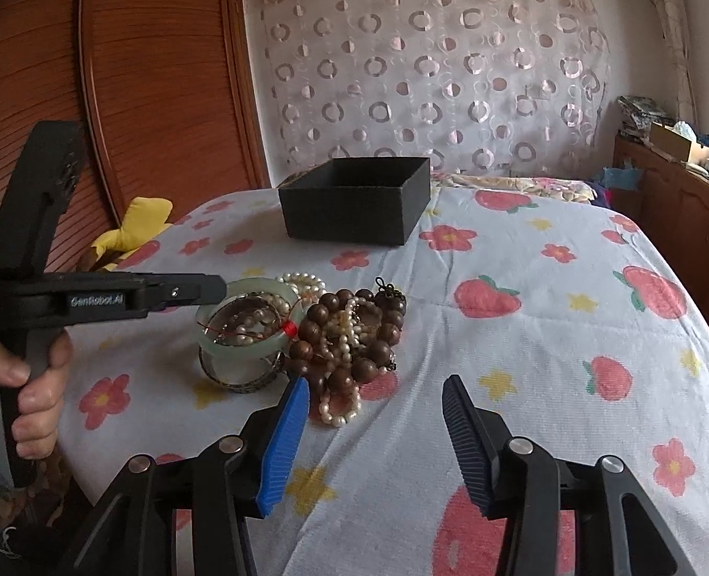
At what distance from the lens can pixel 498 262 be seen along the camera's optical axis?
256 millimetres

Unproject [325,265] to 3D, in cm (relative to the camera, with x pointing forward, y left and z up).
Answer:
(28.4, 2.6, 1.9)

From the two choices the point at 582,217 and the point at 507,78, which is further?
the point at 507,78

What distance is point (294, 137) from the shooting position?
216.3cm

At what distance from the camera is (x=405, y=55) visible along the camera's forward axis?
64.11 inches

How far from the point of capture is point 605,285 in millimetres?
210

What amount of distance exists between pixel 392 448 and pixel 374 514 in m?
0.035

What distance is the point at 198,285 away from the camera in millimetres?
182

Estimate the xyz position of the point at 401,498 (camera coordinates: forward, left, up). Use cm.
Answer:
(11.7, -1.9, -9.0)

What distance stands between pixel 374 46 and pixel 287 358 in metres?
2.158

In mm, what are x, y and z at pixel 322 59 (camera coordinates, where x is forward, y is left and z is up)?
(1767, 241, 1535)

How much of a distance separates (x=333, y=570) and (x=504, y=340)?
15.9 centimetres

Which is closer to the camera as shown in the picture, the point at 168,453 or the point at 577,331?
the point at 168,453

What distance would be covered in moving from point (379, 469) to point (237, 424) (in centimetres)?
8.2

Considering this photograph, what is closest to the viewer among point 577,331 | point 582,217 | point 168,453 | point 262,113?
point 168,453

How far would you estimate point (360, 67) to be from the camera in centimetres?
175.6

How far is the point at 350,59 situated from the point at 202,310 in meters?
2.150

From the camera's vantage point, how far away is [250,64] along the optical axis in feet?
6.152

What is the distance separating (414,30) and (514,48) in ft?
2.035

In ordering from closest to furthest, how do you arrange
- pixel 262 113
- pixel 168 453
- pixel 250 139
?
pixel 168 453 → pixel 250 139 → pixel 262 113

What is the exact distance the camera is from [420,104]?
1.801m

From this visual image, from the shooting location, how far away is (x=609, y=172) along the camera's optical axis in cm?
125.1

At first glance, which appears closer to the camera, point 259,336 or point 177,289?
point 177,289
